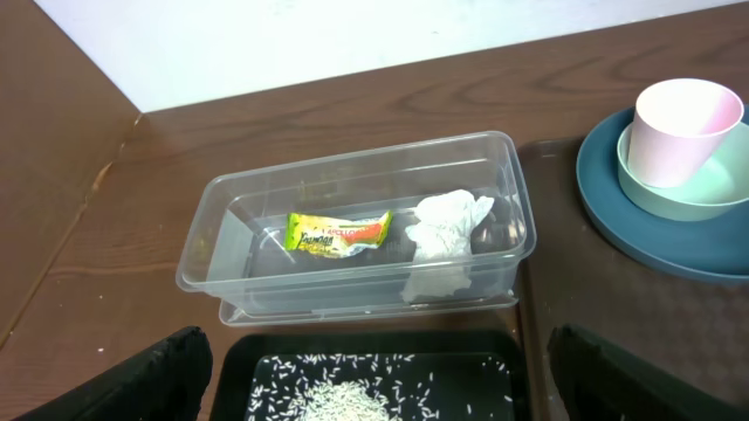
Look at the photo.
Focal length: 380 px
Leave the leftmost of the two items and take the other. Which one gets taken, the white tissue or the cup?
A: the white tissue B: the cup
B: the cup
If only the left half of the picture were kept, would the cup be cropped out?
A: no B: yes
B: yes
In an unmirrored copy of the camera image, which side of the white tissue would the yellow-green-orange snack wrapper appear on: right or left?
A: right B: left
B: left
If the gripper needs to reach the yellow-green-orange snack wrapper, does it go right or left from the camera's viewpoint?
A: left B: right
A: left
